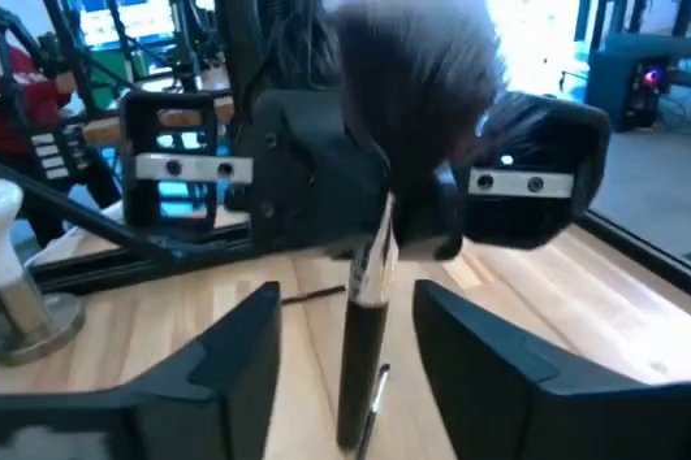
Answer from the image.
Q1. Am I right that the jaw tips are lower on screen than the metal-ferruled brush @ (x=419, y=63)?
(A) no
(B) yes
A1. B

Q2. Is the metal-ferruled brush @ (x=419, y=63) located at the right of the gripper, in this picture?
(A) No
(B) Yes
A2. B

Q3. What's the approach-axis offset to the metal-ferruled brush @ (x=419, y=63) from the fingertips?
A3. 1.8 centimeters.

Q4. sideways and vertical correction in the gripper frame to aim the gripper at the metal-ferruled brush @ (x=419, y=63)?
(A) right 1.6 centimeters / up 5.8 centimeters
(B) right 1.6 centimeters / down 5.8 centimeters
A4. A

